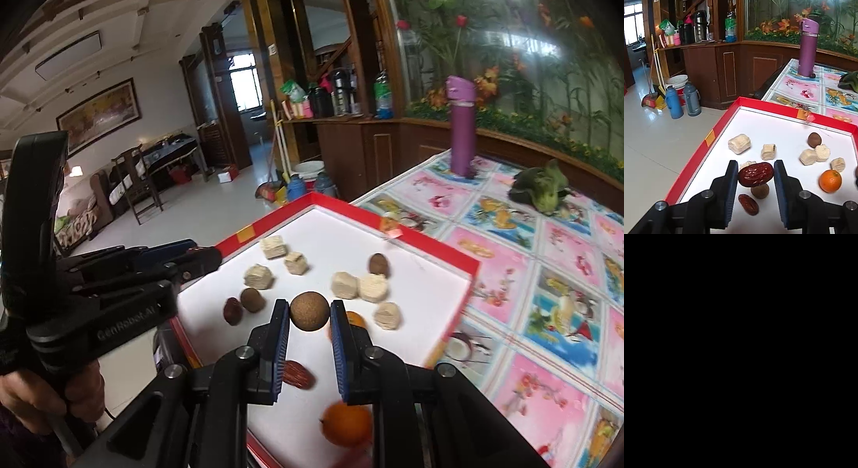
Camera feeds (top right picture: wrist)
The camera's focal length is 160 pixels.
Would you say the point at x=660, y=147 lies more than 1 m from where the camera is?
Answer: yes
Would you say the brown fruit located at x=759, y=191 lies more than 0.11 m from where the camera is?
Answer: yes
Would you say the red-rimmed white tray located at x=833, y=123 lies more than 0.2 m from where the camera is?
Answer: yes
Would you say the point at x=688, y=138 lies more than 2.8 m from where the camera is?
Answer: no
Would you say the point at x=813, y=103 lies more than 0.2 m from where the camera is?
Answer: yes
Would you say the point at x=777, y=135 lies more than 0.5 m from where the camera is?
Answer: no
